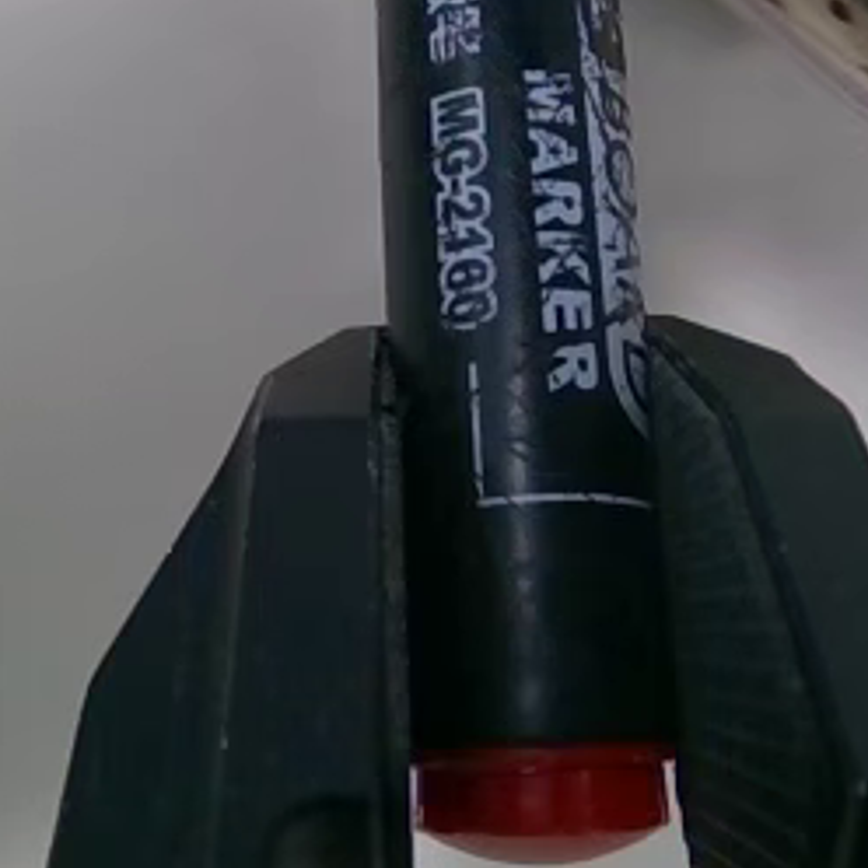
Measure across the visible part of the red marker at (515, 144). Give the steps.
True size ≈ 1.7 cm
Edge pixels: (384, 151), (633, 138)
Size in the image = sqrt((633 - 384)^2 + (151 - 138)^2) = 249 px
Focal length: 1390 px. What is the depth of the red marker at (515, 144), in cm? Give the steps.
Distance = focal length * true size / size in the image = 1390 * 1.7 / 249 = 9.5 cm
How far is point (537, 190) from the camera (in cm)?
9.1
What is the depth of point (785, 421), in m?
0.076
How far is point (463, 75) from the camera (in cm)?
9.5
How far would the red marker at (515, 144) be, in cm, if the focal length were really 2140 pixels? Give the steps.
Distance = focal length * true size / size in the image = 2140 * 1.7 / 249 = 14.6 cm
